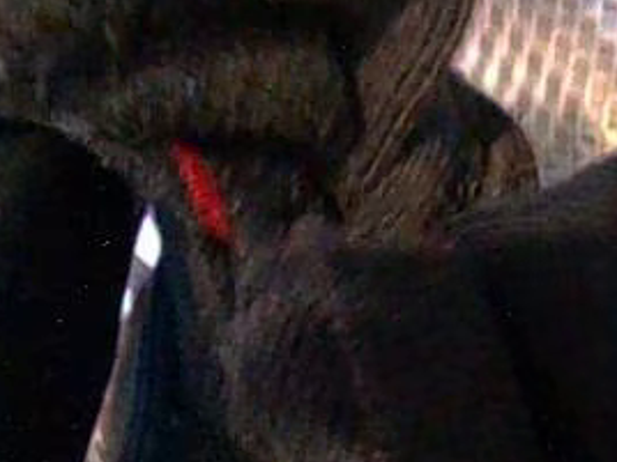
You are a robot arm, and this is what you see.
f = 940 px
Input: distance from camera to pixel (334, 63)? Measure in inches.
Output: roughly 3 in
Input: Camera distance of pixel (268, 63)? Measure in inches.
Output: roughly 3 in
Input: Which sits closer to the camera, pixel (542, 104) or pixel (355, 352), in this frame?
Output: pixel (355, 352)
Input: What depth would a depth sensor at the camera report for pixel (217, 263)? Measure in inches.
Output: roughly 3 in
